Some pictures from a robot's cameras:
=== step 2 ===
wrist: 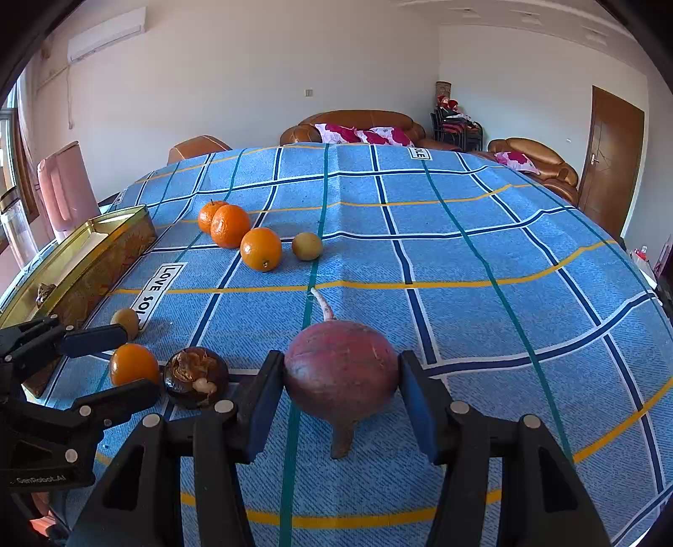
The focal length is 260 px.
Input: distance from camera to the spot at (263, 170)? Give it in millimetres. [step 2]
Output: 371
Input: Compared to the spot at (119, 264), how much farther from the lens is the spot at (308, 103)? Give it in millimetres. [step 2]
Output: 2098
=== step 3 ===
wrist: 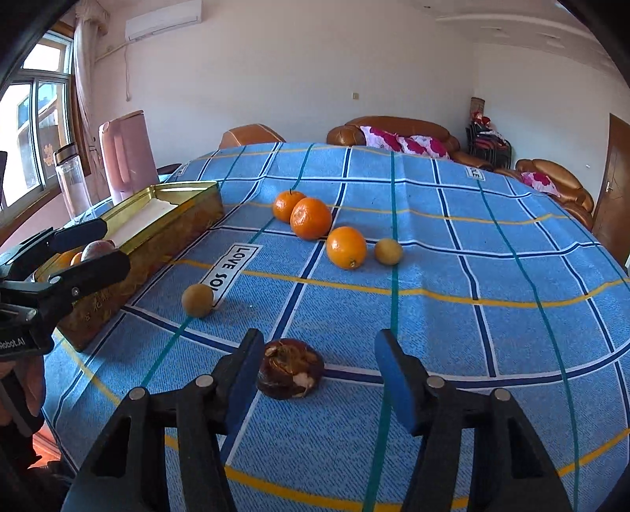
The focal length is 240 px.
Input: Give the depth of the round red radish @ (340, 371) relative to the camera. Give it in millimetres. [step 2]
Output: 94
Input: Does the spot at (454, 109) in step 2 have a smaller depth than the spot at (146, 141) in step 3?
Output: no
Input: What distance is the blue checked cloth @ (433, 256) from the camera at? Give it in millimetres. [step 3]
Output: 228
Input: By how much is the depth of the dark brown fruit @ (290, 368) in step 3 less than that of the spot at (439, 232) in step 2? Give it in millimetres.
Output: 137
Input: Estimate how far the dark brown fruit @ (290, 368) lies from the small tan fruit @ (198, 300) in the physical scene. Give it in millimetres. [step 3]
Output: 95
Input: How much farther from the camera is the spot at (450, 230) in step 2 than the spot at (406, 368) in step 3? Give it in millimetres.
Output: 177
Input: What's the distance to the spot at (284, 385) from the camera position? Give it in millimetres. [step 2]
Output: 106
